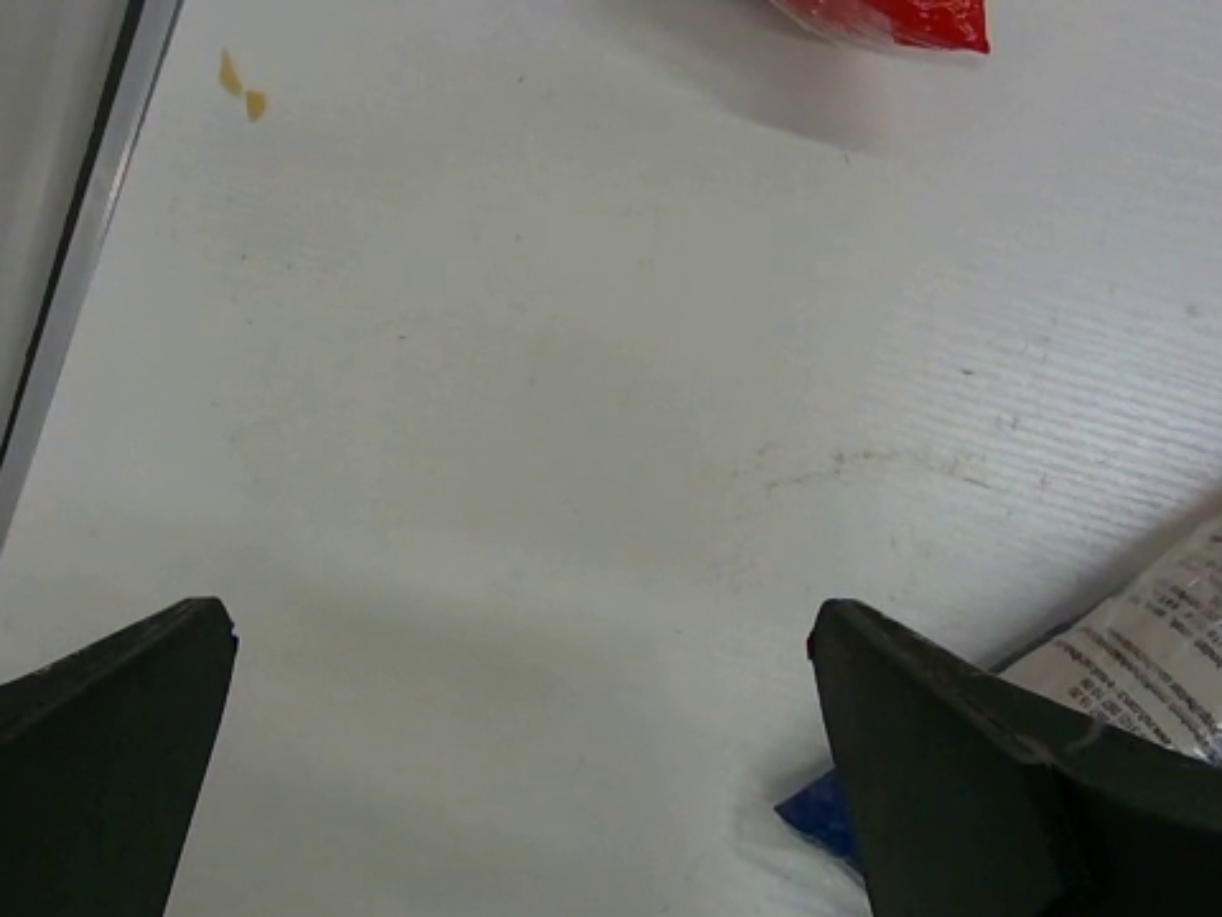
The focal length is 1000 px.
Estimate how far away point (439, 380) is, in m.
0.245
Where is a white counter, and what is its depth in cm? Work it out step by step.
Location: (518, 396)
Endpoints: (21, 499), (1202, 499)
Apparent size = 1202 - 21 = 1181 px
Actual size ≈ 28.8 cm
Distance from the camera = focal length * actual size / apparent size = 1000 * 28.8 / 1181 = 24.4 cm
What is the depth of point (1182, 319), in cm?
22.2
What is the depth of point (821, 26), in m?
0.205
